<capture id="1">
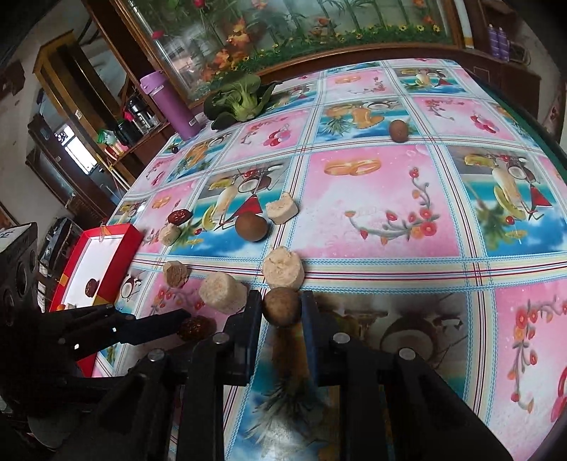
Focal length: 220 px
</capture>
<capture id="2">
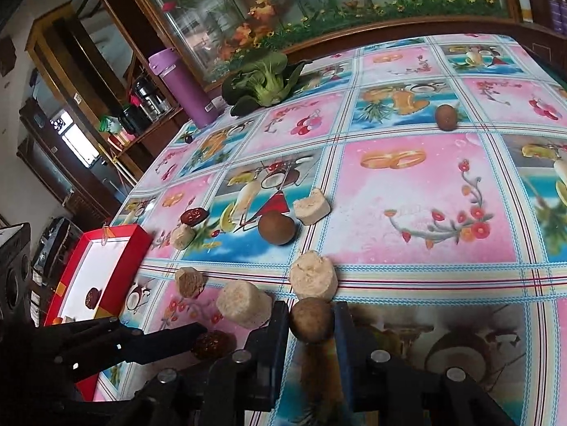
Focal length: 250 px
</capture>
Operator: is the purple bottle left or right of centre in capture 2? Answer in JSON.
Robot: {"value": "left"}
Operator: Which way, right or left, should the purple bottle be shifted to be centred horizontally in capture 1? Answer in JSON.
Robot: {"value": "right"}
